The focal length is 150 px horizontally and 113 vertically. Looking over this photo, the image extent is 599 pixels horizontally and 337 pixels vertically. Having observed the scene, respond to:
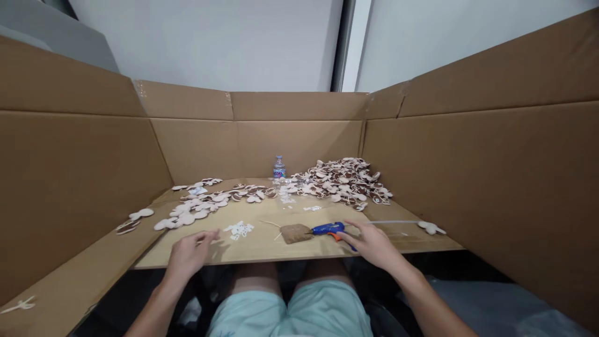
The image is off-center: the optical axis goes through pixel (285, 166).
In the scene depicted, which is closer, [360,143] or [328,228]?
[328,228]

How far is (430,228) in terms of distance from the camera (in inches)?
17.29

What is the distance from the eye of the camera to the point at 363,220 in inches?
19.88

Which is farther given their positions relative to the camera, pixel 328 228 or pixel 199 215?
pixel 199 215

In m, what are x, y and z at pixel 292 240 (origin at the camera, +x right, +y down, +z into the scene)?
(0.018, 0.269, 0.405)

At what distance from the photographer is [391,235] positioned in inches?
17.05

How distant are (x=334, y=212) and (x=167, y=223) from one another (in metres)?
0.56

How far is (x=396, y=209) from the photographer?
1.862 ft

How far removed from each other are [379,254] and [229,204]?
52.9cm

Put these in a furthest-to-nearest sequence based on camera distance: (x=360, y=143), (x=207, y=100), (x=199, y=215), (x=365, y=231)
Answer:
(x=360, y=143), (x=207, y=100), (x=199, y=215), (x=365, y=231)

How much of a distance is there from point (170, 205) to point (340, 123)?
97.1 centimetres

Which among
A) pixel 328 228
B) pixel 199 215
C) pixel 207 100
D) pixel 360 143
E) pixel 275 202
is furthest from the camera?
pixel 360 143

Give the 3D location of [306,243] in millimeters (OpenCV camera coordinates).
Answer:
(56, 280, 404)

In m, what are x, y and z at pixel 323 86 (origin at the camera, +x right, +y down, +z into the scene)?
(0.231, -0.665, 0.909)

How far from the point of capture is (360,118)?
825 mm

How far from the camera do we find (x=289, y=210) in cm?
56.2

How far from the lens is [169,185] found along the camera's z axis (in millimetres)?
732

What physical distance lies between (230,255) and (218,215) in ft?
0.67

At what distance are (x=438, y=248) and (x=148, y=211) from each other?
923mm

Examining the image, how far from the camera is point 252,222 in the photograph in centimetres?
49.4

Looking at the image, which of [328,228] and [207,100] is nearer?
[328,228]

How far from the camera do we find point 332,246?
1.290 feet

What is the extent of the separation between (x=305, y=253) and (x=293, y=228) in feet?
0.30
